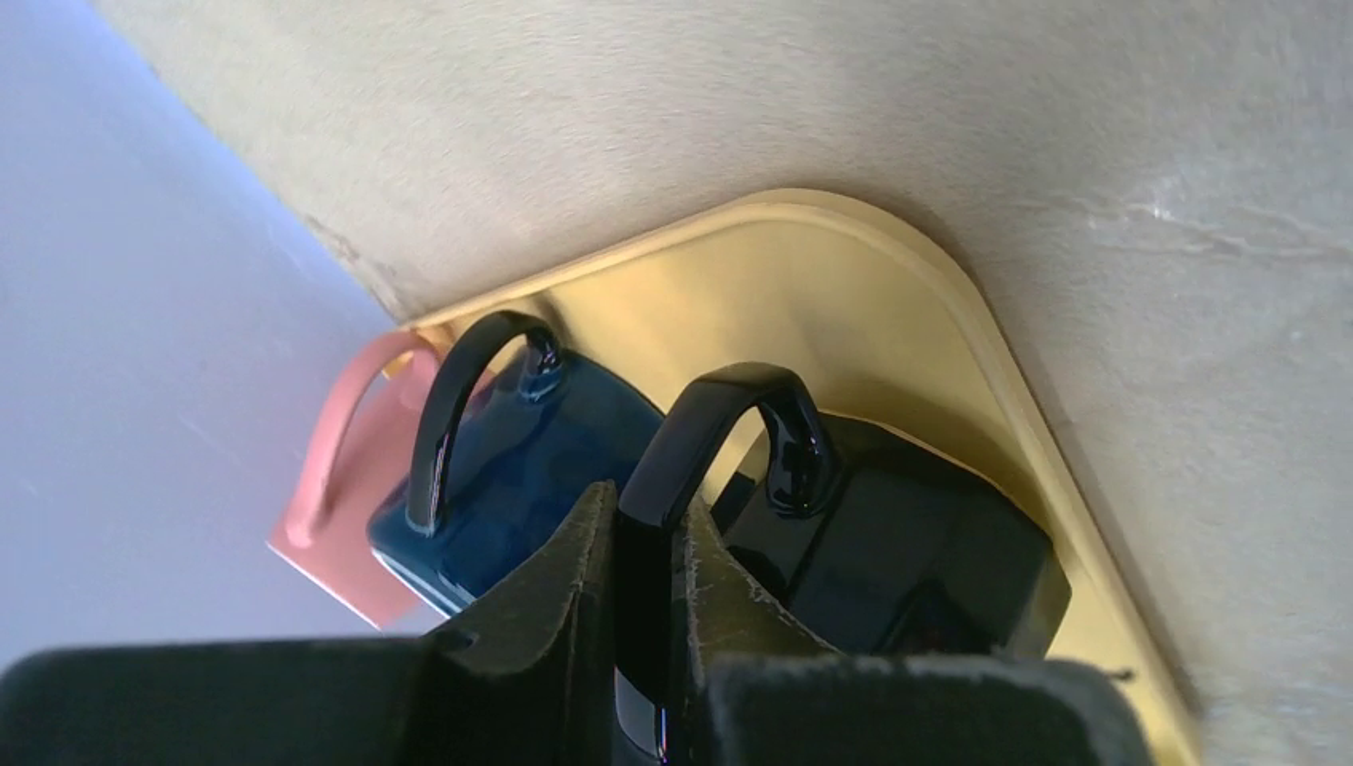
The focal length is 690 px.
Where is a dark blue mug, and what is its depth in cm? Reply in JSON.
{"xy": [551, 431], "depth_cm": 21.5}
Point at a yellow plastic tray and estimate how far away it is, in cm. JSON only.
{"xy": [792, 280], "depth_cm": 15.0}
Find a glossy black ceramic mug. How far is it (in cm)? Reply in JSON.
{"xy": [881, 538], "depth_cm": 14.4}
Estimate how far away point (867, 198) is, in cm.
12.6
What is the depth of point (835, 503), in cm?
14.8
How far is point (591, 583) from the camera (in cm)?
9.4
